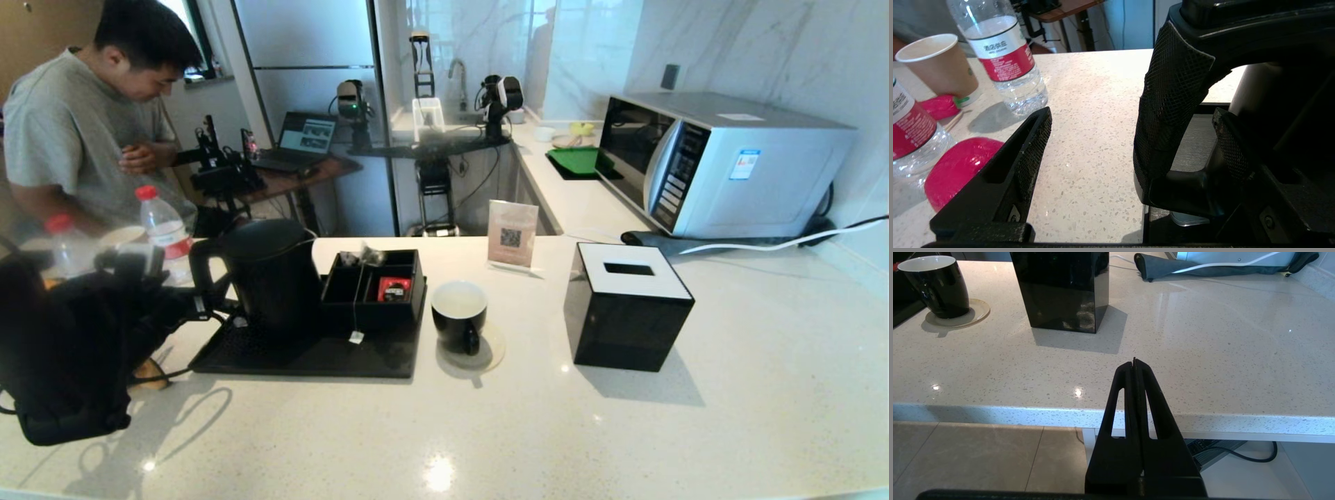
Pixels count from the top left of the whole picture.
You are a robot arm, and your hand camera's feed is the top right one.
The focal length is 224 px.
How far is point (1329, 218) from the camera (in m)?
0.064
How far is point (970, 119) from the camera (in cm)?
34.0
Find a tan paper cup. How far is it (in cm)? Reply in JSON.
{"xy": [937, 64], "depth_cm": 30.7}
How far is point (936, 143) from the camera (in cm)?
23.6
